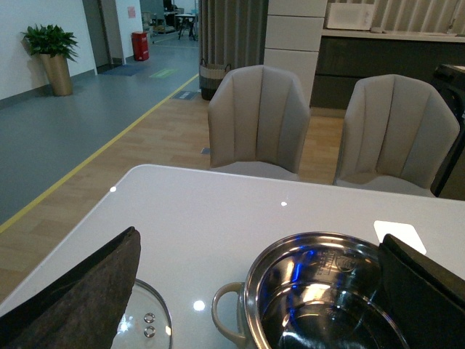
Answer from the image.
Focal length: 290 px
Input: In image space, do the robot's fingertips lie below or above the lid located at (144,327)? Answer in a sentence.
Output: The robot's fingertips appear above the lid located at (144,327) in the 2D image.
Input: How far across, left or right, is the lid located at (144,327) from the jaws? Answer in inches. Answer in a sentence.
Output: To line the gripper up with the lid located at (144,327), it needs to move 5.5 in to the left.
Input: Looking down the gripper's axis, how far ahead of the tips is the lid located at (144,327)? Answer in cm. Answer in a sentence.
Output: The forward distance from the fingertips along the gripper's pointing direction to the lid located at (144,327) is 18.7 cm.
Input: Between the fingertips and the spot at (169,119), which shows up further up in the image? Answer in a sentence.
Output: The spot at (169,119) is further up in the image.
